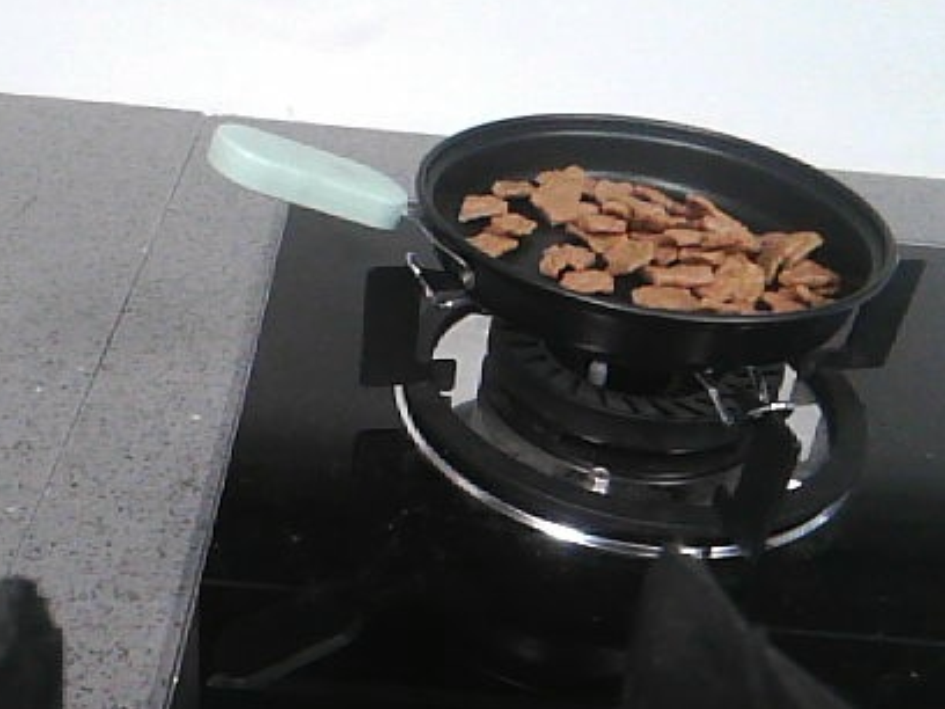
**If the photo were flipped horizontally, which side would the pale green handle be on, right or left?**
right

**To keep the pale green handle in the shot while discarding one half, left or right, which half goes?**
right

